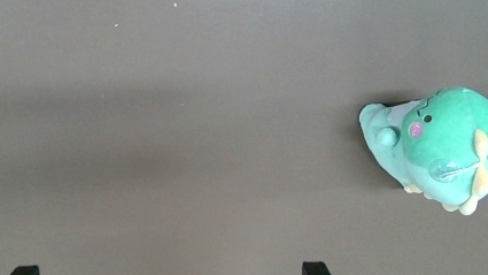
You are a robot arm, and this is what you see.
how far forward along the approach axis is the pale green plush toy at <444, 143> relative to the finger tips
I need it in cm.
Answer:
~27.9 centimetres
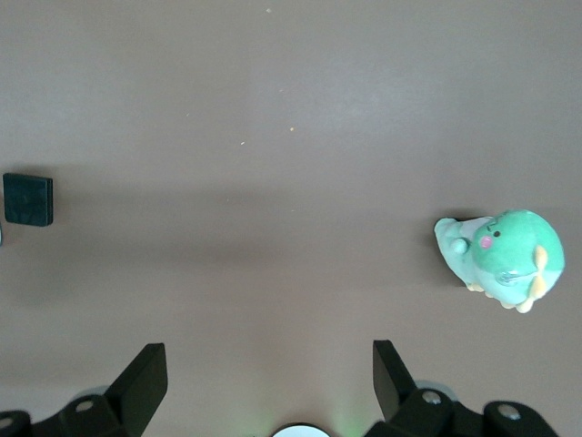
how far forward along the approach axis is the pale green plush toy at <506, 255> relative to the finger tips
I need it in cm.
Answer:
~26.9 centimetres
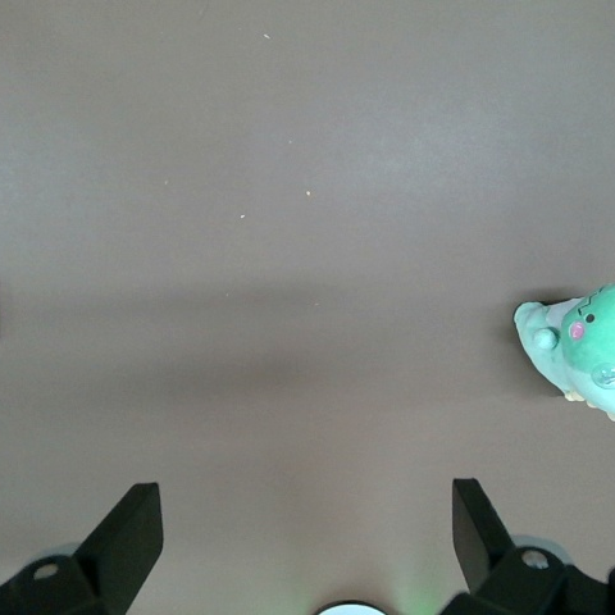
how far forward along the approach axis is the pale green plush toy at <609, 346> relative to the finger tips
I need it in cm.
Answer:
~27.9 centimetres
